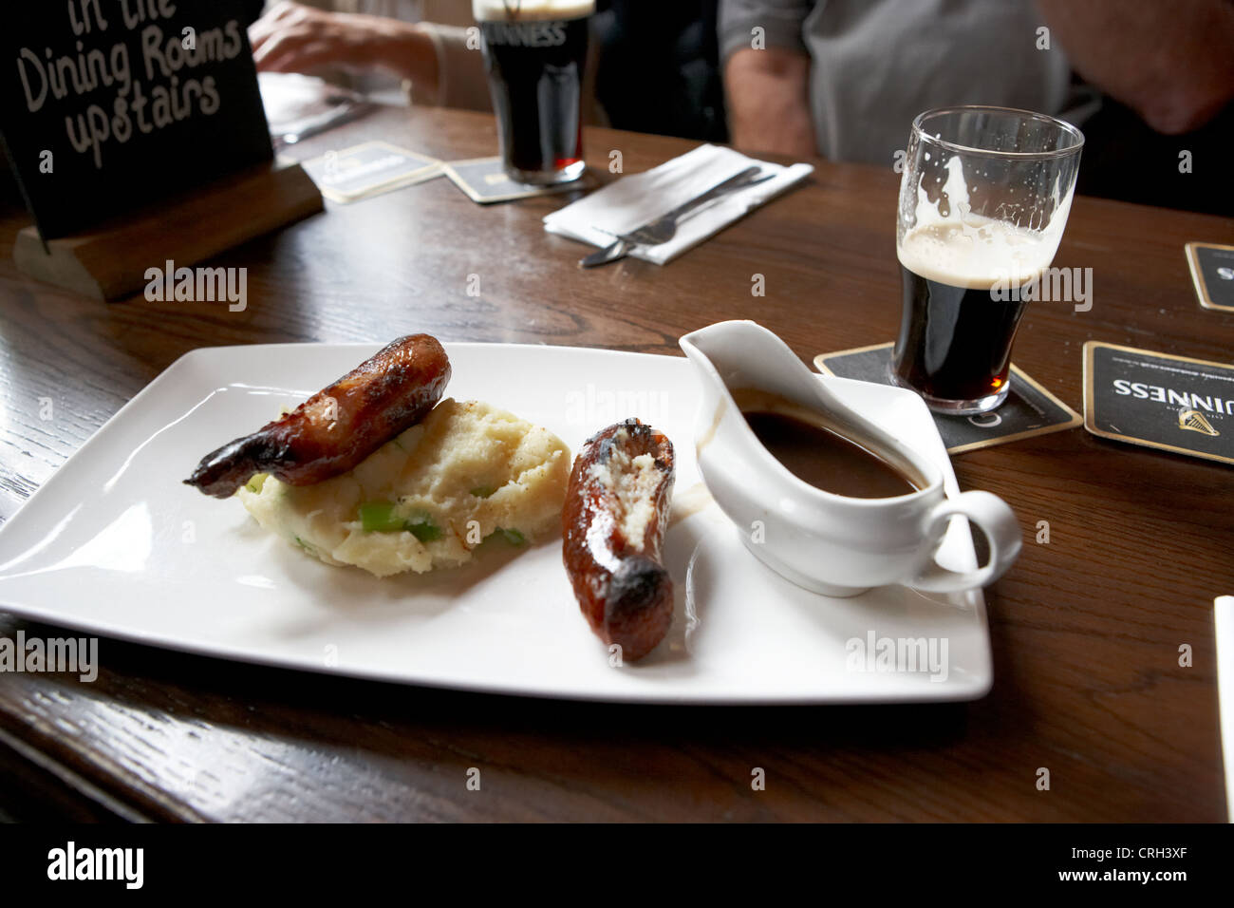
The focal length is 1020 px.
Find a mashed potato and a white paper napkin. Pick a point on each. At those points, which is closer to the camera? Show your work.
Mashed potato: at (424, 494), depth ≈ 38.4 cm
White paper napkin: at (667, 197), depth ≈ 69.1 cm
Depths: 38.4 < 69.1
Closer to the camera: mashed potato
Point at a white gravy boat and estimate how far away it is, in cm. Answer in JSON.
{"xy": [818, 514], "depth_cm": 33.8}
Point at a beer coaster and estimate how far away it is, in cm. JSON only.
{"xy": [965, 430], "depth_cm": 47.0}
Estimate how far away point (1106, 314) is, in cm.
55.8
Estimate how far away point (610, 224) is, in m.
0.658
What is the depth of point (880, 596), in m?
0.357
